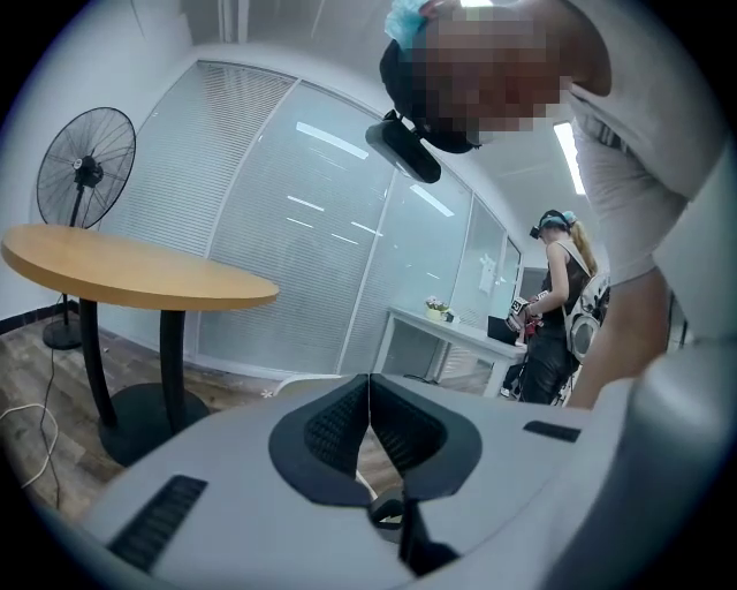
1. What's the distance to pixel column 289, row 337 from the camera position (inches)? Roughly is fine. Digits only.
45
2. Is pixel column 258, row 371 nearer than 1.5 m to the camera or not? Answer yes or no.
yes
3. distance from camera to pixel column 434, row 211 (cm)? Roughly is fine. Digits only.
156
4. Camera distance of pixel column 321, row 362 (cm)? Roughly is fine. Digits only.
128
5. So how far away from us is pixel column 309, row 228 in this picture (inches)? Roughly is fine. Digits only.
44
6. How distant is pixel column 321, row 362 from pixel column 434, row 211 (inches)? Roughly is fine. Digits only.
67
